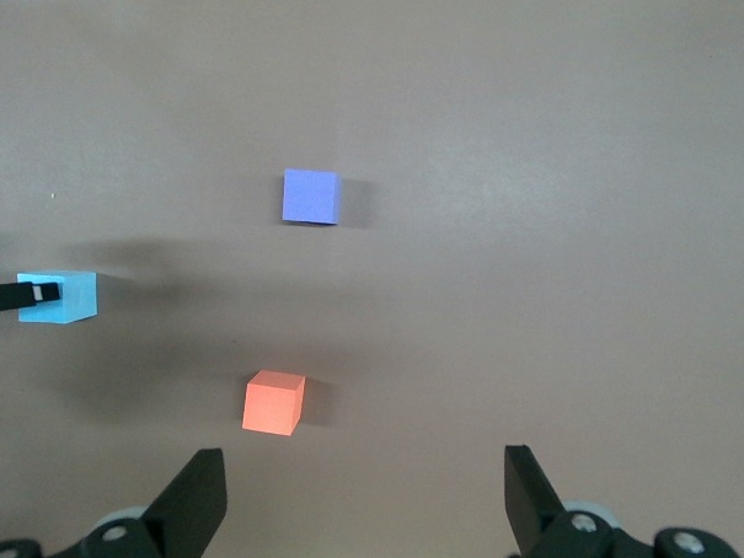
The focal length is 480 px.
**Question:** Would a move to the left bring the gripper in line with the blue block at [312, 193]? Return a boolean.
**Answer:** True

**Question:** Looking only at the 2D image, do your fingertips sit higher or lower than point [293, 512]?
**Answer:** Higher

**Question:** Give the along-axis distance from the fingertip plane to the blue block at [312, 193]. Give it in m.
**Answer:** 0.415 m

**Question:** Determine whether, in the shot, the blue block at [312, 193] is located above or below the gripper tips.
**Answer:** Above

